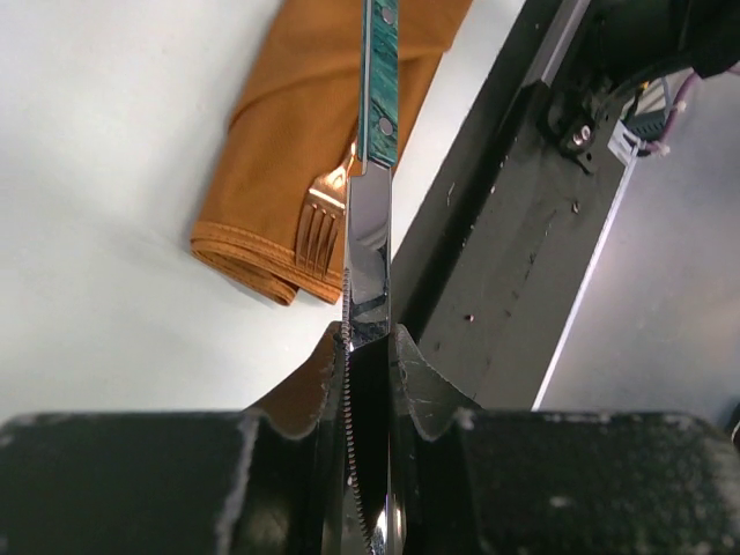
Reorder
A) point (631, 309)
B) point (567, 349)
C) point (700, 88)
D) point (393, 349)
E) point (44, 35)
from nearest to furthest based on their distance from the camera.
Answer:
point (393, 349), point (44, 35), point (567, 349), point (631, 309), point (700, 88)

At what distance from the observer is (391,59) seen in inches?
6.09

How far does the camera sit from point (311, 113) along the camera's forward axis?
9.19 inches

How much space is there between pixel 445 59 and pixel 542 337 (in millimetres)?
210

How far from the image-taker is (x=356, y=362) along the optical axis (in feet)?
0.376

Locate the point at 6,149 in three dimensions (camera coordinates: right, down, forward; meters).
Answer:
(-0.151, -0.054, 0.184)

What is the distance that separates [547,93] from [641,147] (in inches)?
4.96

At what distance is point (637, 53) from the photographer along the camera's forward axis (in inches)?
12.72

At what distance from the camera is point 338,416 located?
0.272 ft

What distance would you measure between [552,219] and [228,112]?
24.2cm

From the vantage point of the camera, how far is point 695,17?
28.0 cm

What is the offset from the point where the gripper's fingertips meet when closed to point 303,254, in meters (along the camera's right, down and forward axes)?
(-0.034, -0.031, 0.080)

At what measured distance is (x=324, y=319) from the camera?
0.845 ft

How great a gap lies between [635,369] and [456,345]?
21.4 centimetres

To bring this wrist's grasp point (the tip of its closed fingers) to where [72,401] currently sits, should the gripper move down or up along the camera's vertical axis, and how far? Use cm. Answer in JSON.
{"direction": "down", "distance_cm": 3.6}

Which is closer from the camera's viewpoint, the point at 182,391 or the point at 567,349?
the point at 182,391

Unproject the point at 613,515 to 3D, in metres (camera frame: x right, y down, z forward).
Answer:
(0.016, 0.016, 0.030)

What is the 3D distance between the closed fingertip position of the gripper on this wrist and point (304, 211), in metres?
0.107

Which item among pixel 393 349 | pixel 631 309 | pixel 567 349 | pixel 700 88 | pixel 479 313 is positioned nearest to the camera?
pixel 393 349

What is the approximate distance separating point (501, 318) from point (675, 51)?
216 mm

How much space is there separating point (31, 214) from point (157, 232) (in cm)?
4.9

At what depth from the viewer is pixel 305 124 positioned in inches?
9.15

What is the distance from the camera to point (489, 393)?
318 millimetres

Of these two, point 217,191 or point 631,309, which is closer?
point 217,191

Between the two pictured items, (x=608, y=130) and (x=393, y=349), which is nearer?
(x=393, y=349)

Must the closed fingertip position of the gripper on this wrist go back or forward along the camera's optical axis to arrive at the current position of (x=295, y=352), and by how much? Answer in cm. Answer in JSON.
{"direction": "forward", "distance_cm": 10.0}

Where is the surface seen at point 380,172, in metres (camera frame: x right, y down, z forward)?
(0.002, -0.032, 0.135)
